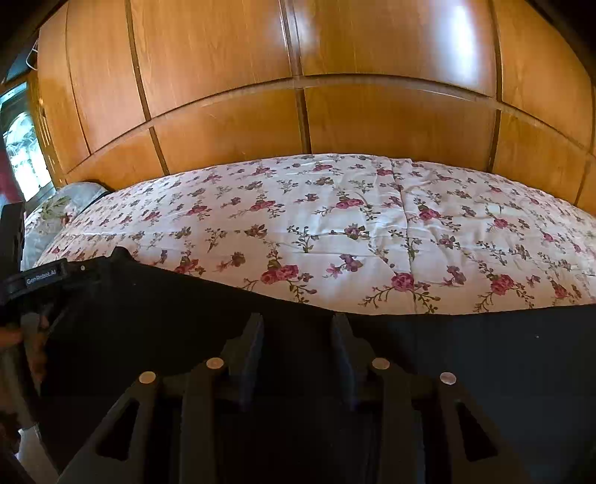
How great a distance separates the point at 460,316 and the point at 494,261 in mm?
88

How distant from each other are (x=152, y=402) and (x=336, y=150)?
44.8 cm

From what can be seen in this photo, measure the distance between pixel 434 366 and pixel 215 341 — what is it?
4.86 inches

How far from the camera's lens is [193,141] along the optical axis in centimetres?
44.5

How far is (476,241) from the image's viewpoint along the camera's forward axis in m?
0.17

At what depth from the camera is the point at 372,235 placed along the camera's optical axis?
195 millimetres

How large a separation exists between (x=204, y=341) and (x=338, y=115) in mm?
407

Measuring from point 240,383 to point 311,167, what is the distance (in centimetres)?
32.7

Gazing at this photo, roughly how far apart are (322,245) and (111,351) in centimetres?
19.1

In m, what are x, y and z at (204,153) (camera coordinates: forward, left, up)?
(0.463, 0.214, 0.244)

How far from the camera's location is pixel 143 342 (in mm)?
120

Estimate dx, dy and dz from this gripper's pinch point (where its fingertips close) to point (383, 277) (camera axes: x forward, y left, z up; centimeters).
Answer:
(3.1, -6.2, 2.3)

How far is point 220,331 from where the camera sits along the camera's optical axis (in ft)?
0.41

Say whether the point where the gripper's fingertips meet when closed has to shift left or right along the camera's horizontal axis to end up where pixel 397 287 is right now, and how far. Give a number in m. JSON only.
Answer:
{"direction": "right", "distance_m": 0.071}

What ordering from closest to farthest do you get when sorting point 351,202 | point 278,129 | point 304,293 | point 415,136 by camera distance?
point 304,293, point 351,202, point 415,136, point 278,129

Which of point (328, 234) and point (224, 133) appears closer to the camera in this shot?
point (328, 234)

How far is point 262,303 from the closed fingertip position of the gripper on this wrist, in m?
0.03

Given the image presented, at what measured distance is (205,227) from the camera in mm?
254

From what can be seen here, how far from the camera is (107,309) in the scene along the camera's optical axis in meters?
0.14

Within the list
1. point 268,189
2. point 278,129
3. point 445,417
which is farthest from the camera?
point 278,129

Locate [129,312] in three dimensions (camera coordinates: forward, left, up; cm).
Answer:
(13.7, 12.6, -4.0)

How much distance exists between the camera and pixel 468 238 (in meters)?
0.18

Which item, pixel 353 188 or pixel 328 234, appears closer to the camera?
pixel 328 234

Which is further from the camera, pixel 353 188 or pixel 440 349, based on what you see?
pixel 353 188

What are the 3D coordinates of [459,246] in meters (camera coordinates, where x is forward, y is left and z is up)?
(0.171, -0.148, 0.012)

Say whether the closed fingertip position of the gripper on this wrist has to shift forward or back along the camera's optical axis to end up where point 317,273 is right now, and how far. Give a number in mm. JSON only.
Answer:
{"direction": "forward", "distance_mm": 46}

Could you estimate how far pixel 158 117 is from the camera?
40.7 cm
